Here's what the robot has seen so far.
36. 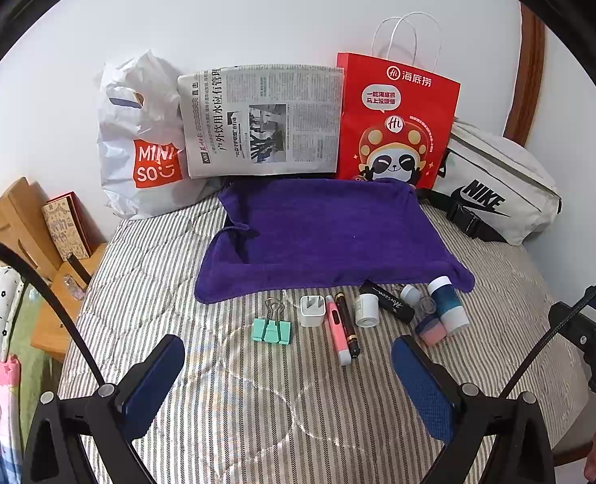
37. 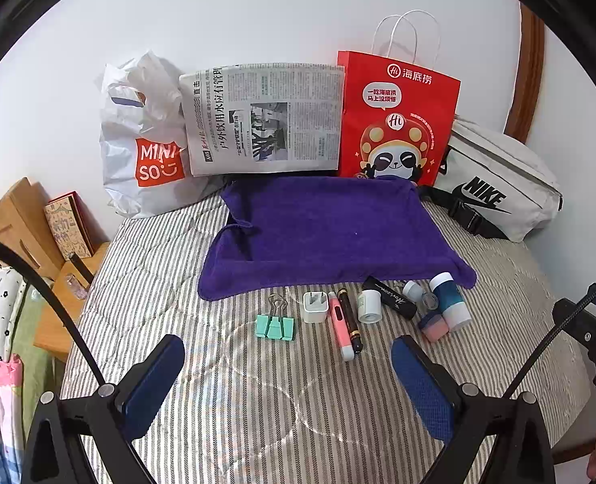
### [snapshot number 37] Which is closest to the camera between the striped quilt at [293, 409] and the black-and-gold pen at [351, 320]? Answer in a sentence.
The nearer one is the striped quilt.

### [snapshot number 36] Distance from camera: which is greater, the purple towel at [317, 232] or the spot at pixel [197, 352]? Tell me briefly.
Looks like the purple towel at [317, 232].

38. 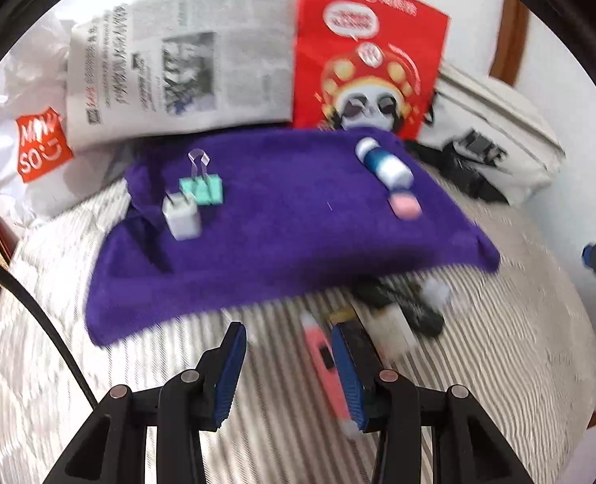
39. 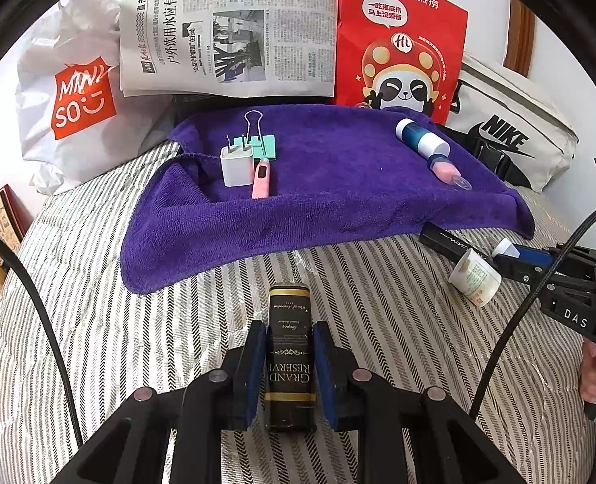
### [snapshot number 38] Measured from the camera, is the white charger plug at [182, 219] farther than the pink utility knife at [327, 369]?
Yes.

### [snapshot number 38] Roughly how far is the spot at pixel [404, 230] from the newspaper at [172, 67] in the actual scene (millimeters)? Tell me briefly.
~311 mm

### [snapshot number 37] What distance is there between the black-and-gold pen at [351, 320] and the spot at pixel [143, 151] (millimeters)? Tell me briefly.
roughly 396 mm

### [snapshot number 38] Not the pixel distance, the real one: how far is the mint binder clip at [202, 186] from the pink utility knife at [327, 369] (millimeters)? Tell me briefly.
Straight line: 200 mm.

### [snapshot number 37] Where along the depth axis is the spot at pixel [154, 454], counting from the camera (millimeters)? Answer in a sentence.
That's 147 mm.

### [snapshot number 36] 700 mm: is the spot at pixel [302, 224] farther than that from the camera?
No.

